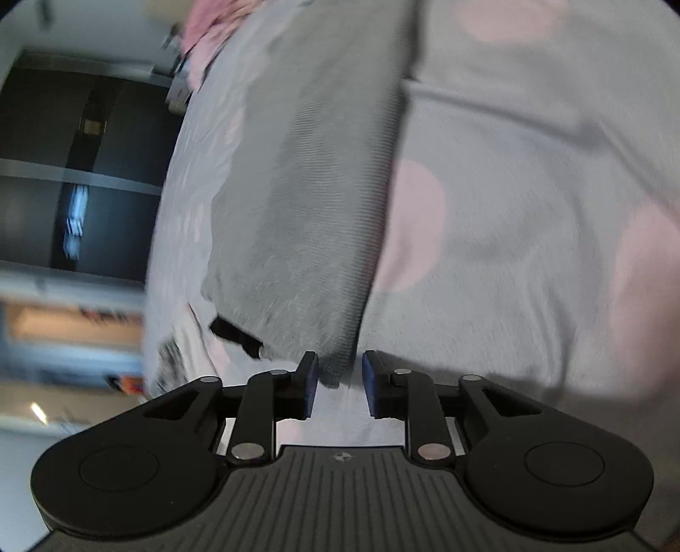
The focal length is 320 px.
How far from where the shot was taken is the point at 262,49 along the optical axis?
0.446 metres

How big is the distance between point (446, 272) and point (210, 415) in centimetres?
10.8

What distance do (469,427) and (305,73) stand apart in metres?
0.306

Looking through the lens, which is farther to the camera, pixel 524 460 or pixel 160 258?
pixel 160 258

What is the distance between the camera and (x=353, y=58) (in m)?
0.199

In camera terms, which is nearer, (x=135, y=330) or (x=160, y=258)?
(x=160, y=258)

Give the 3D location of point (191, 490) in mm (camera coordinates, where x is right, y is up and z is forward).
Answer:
(-27, -37, 43)

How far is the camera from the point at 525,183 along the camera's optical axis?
0.341ft

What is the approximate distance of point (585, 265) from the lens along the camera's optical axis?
0.087 meters

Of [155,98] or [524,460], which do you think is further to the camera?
[155,98]

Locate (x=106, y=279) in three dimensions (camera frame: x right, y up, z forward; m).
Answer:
(-1.744, 0.029, 1.858)

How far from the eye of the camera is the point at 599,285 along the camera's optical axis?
0.273 feet

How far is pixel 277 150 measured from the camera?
26.2 centimetres

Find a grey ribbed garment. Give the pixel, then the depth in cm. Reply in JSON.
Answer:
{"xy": [297, 204], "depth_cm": 22.3}

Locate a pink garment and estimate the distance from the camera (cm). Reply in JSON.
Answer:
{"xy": [204, 33], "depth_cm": 85.8}

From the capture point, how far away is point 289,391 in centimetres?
10.4

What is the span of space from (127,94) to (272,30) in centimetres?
220.7

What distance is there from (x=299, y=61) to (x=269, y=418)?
330mm

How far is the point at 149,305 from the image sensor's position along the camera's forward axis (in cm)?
112.0
